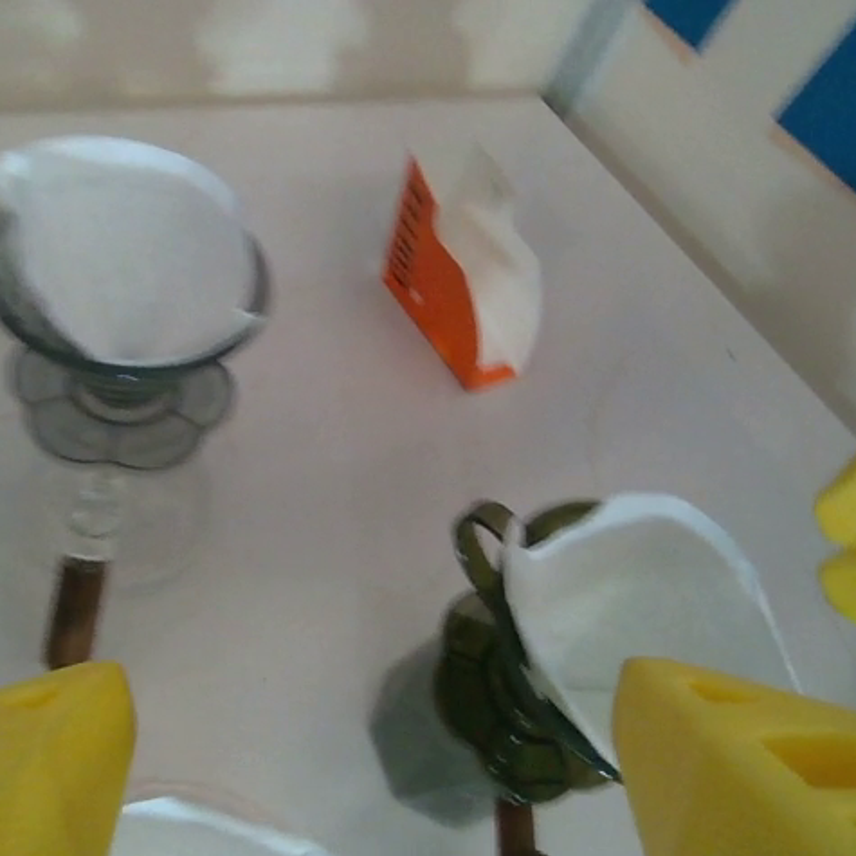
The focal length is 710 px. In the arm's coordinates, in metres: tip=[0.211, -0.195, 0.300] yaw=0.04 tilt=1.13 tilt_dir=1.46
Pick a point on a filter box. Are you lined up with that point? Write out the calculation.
Filter box: pixel (433, 273)
Going straight down, the gripper lands at: (241, 827)
Offset right in the image ≈ 0.117 m
Offset up in the image ≈ 0.374 m
Image right, in the arm's axes = (cos(yaw), sin(yaw)) = (cos(0.04), sin(0.04)) = (0.999, 0.040)
Image up, in the arm's axes = (-sin(yaw), cos(yaw)) = (-0.040, 0.999)
Move = offset right × image right + offset up × image up = 0.117 × (0.999, 0.040) + 0.374 × (-0.040, 0.999) = (0.102, 0.378) m
New position = tip + move = (0.211, -0.195) + (0.102, 0.378) = (0.313, 0.183) m
Length of the move = √(0.102² + 0.378²) = 0.392 m
Lined up (within 0.02 m)? 0.392 ≥ 0.02, so no
